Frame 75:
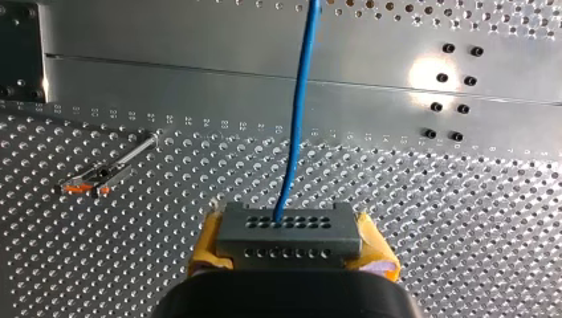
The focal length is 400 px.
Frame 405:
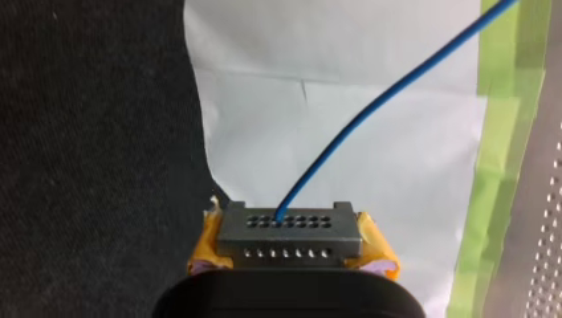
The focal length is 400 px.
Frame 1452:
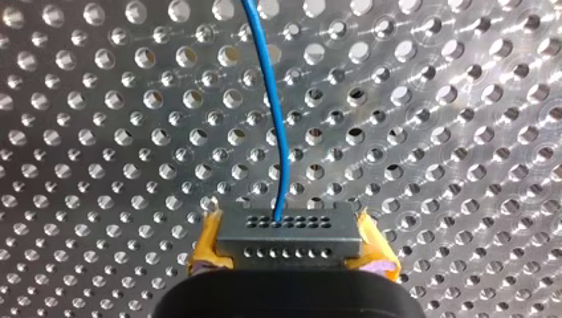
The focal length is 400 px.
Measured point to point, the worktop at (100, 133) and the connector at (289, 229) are 14.0 cm apart.
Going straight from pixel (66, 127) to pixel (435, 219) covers 20.2 cm.
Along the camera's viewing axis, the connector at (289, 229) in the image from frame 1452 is 11.7 cm out.
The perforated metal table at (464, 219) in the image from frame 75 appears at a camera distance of 47.4 cm.
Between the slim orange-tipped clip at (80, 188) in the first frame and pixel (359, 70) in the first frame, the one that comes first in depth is the slim orange-tipped clip at (80, 188) in the first frame.
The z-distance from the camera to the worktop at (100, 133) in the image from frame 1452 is 21.1 cm.
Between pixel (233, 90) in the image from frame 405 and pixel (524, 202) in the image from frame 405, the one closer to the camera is pixel (524, 202) in the image from frame 405.
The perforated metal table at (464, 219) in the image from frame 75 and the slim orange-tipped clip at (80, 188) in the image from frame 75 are 40.9 cm apart.
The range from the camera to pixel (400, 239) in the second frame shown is 51.1 cm.
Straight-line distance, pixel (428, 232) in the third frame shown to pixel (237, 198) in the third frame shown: 10.7 cm.
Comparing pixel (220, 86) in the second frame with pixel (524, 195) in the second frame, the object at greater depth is pixel (220, 86) in the second frame.
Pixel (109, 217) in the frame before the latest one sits 45.3 cm from the camera.
